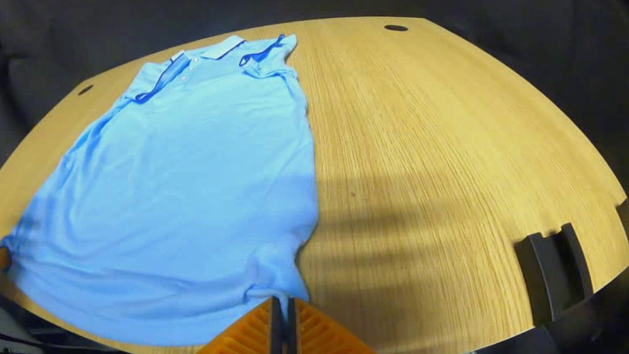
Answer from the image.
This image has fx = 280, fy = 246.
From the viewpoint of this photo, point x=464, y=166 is 8.4 inches away.
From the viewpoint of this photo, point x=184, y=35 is 22.3 inches away.
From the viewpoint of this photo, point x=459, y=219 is 7.1 inches away.
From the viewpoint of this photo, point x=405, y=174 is 8.3 inches away.
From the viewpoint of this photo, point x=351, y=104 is 11.2 inches away.
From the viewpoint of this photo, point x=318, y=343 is 3.7 inches away.
